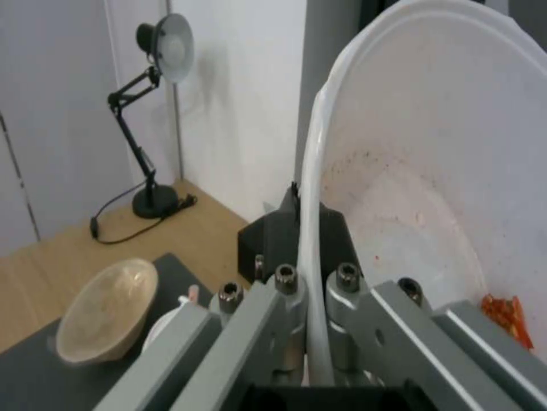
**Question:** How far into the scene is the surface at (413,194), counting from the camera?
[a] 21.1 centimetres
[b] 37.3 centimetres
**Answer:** a

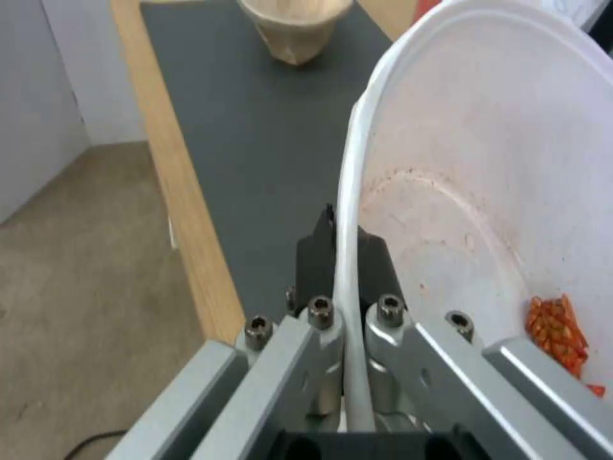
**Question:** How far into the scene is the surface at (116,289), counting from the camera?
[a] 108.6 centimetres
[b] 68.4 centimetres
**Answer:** a

